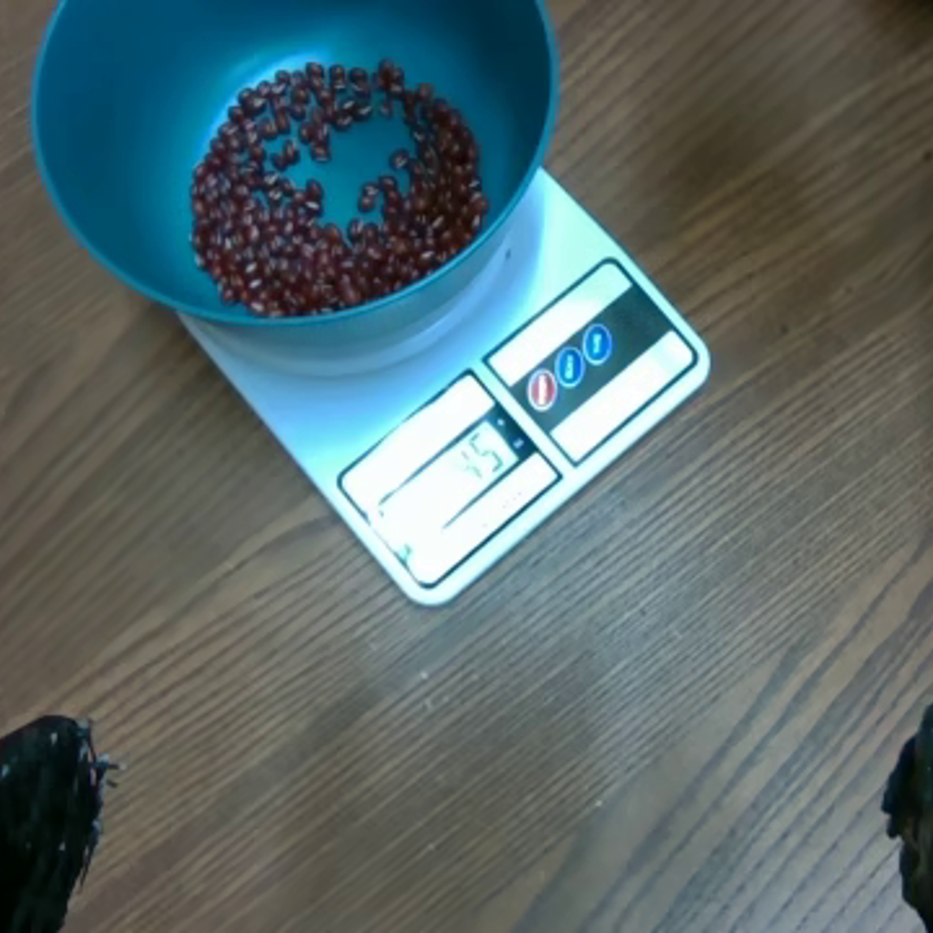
(1) Estimate the left/right move needed to align the gripper with the blue bowl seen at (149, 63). A rough figure will do.
Solution: 13 centimeters to the left.
(2) Estimate the left/right move needed to align the gripper with the white scale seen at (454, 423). A rough figure will do.
Solution: 2 centimeters to the left.
(3) Along the approach direction, how far must the gripper still advance to reach the blue bowl? A rough figure will do.
Solution: 27 centimeters.
(4) Along the approach vector, what's the offset from the TCP to the white scale? A rough figure will do.
Solution: 23 centimeters.
